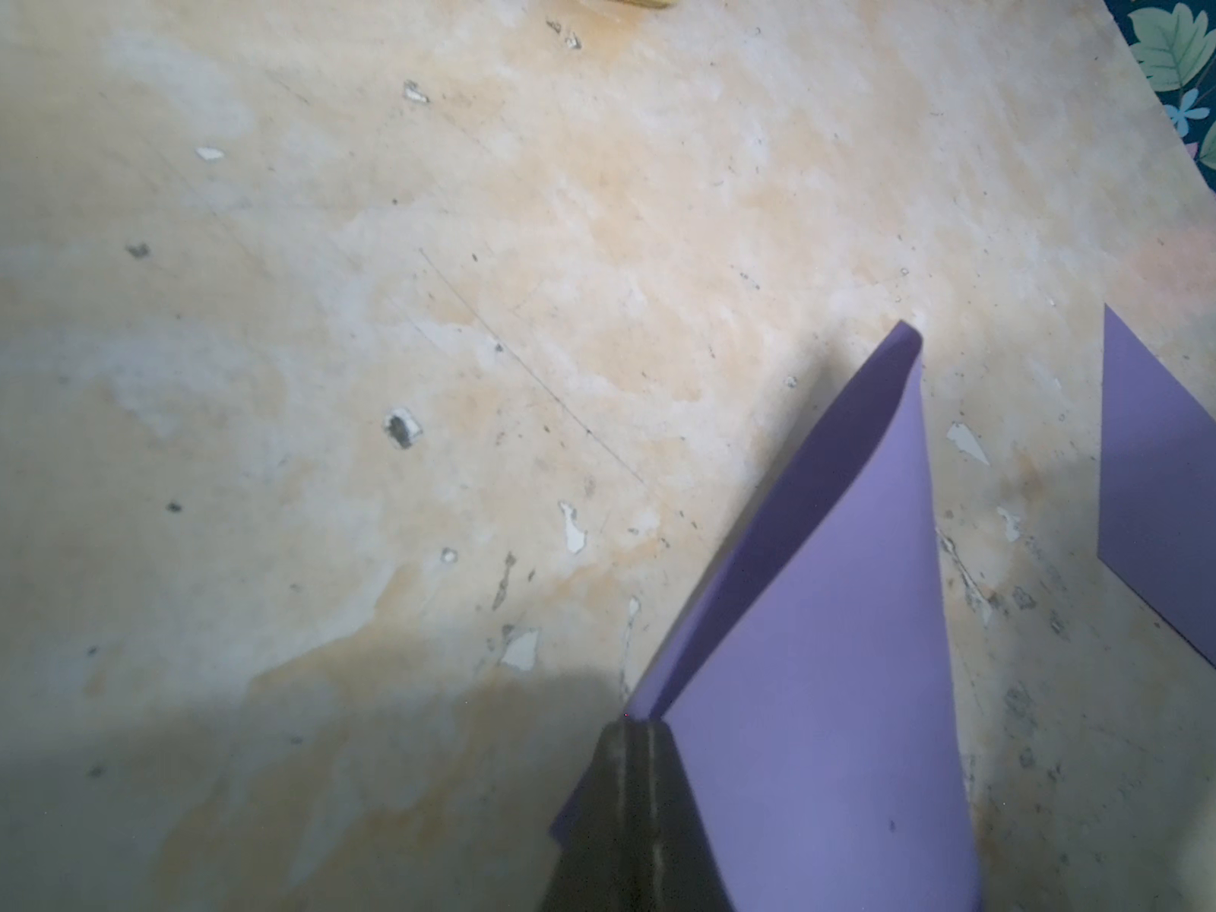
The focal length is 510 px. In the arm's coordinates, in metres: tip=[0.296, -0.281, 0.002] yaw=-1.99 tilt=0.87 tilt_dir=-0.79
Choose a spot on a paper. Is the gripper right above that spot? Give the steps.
Paper: at (1185, 514)
Going straight down, the gripper lands at: (638, 742)
Error right in the picture ≈ 0.268 m
Error up in the picture ≈ 0.066 m
Picture right, in the arm's axes = (cos(yaw), sin(yaw)) = (cos(-1.99), sin(-1.99)) = (-0.407, -0.913)
Picture up, in the arm's axes = (-sin(yaw), cos(yaw)) = (0.913, -0.407)
Move = error right × picture right + error up × picture up = 0.268 × (-0.407, -0.913) + 0.066 × (0.913, -0.407) = (-0.049, -0.272) m
Goal = tip + move = (0.296, -0.281) + (-0.049, -0.272) = (0.247, -0.553) m
Length of the move = √((-0.049)² + (-0.272)²) = 0.276 m
Lined up (within 0.02 m)? 0.276 ≥ 0.02, so no
